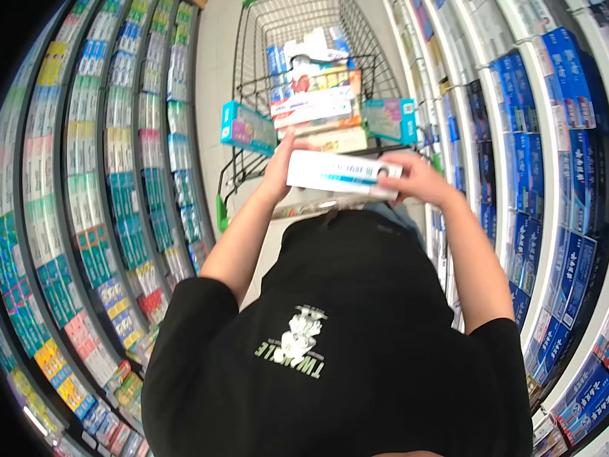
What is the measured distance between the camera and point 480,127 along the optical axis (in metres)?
0.589

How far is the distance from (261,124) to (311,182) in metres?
0.372

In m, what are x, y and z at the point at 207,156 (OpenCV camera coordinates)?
(-0.727, -0.531, 1.567)

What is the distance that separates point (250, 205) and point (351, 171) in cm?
17.8

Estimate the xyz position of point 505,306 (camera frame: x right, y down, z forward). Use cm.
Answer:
(31.5, 12.4, 25.2)

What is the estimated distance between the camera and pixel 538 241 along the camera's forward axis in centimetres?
37.4

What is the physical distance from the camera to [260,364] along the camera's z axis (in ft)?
0.598

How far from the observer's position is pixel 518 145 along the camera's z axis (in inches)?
15.84

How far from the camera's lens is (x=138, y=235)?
1014 mm

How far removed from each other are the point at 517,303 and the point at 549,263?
230mm

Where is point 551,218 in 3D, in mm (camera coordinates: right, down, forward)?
(540, -29, 294)

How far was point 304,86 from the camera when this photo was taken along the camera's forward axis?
811mm

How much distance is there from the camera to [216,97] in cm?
145.3

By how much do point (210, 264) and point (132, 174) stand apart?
1034 mm

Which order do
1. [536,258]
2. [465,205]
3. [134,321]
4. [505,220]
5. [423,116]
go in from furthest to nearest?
[423,116]
[134,321]
[505,220]
[536,258]
[465,205]

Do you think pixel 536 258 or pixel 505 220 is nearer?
pixel 536 258

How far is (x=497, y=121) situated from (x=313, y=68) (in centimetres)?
72.8

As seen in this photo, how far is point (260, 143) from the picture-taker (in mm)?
643

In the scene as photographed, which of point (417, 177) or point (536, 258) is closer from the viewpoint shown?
point (417, 177)

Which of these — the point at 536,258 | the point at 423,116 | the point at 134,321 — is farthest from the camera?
the point at 423,116

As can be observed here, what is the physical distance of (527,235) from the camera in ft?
1.389

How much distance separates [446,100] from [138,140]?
1.602 meters
